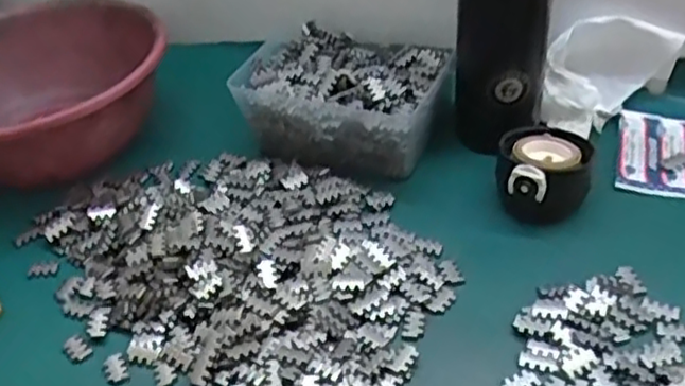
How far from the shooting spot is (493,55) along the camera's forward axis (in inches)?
20.96

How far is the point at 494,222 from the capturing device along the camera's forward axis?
499mm

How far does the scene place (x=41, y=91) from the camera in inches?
25.37

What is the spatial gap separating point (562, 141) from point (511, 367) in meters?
0.172

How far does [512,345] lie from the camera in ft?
1.365

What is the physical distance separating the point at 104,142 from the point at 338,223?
7.86 inches

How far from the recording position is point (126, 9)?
63.8 centimetres

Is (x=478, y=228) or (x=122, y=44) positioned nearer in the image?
(x=478, y=228)

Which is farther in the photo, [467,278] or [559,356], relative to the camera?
[467,278]

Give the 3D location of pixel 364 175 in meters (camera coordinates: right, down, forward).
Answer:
(0.016, -0.013, 0.544)

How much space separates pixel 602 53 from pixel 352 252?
254mm

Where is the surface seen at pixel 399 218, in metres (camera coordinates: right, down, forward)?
(0.040, 0.018, 0.506)

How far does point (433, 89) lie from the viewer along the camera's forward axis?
20.82 inches

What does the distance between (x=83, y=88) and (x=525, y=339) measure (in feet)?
1.481

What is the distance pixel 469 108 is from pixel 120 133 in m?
0.277

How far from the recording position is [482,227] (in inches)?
19.50

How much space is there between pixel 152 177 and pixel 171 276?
0.134 metres

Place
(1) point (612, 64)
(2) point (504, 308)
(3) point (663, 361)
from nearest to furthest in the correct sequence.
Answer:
1. (3) point (663, 361)
2. (2) point (504, 308)
3. (1) point (612, 64)

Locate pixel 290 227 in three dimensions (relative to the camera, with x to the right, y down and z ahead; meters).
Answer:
(-0.036, 0.024, 0.496)

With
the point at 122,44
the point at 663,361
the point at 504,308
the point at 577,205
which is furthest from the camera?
the point at 122,44

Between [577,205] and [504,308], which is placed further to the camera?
[577,205]

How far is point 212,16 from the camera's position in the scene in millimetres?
697

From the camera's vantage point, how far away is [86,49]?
645mm
